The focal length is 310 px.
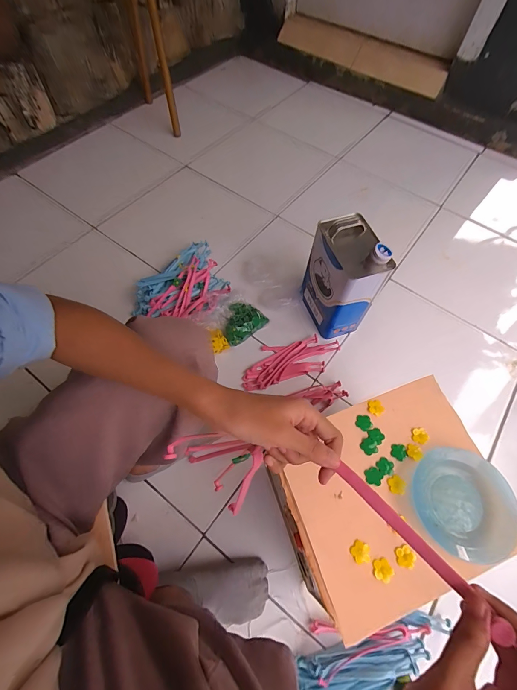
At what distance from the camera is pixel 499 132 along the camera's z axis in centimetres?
113.5

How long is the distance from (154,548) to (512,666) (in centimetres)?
55.4

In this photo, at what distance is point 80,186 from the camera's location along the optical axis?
1.129 m

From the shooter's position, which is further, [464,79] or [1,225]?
[464,79]

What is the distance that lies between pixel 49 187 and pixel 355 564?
1.392m

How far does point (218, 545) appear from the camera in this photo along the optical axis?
589 millimetres

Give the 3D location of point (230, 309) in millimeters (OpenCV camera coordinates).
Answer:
(-69, -87, 777)

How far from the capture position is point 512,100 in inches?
42.19

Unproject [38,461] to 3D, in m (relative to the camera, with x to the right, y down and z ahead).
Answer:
(-0.248, 0.132, 0.356)

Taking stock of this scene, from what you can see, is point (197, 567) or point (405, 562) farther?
point (197, 567)

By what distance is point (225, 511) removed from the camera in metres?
0.618

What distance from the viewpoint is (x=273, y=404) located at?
0.264m

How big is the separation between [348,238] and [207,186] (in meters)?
0.536

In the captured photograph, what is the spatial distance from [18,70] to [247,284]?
0.866 meters

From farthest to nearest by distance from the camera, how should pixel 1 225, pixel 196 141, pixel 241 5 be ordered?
pixel 241 5, pixel 196 141, pixel 1 225

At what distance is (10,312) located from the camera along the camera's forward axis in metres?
0.260

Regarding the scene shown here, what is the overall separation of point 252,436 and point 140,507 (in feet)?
1.580

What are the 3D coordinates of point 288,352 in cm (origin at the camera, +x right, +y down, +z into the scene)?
(7.3, 1.7, 76.8)

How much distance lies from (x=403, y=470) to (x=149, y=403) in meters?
0.349

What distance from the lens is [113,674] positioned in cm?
30.5

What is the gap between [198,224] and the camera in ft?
3.162

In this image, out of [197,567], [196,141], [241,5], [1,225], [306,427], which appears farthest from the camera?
[241,5]

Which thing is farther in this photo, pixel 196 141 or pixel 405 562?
pixel 196 141
